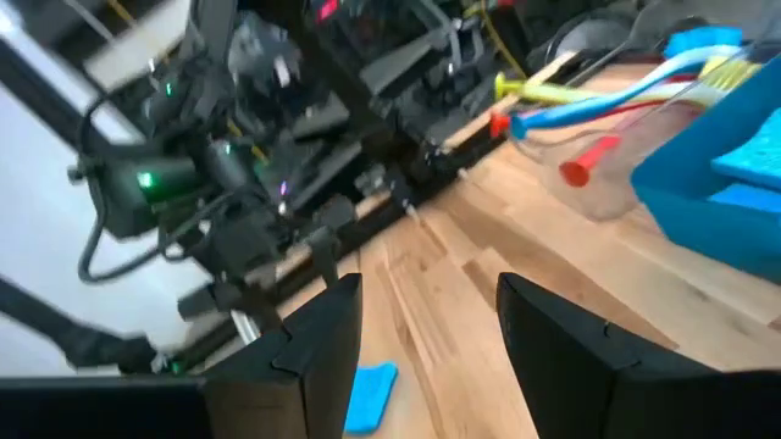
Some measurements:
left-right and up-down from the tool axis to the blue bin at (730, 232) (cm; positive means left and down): [-21, 4]
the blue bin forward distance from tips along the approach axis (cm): 15
